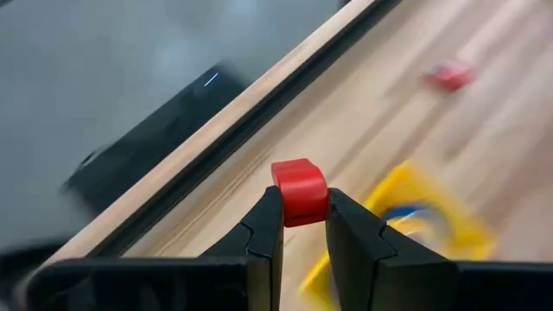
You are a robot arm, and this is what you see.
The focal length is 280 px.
### How far do you reckon the spot at pixel column 508, row 187 is from the spot at pixel column 449, row 98?
A. 5.8cm
B. 12.5cm
B

### From where the camera is, is the spot at pixel column 314, row 159 the more distant one compared to the spot at pixel column 352, row 227?
A. No
B. Yes
B

### How far is the spot at pixel column 325, row 216 away from the spot at pixel column 352, row 227?
A. 2.9cm
B. 5.2cm
C. 9.3cm
A

### Tell me the distance from the camera to the spot at pixel column 508, row 187.
A. 71.9cm
B. 33.0cm
B

### Which is nearer to the camera, would you say: the spot at pixel column 325, row 216 or the spot at pixel column 449, row 98?
A. the spot at pixel column 449, row 98
B. the spot at pixel column 325, row 216
B

### Let me know whether the spot at pixel column 271, row 152 is farther from the camera than 20cm.
A. Yes
B. No
A

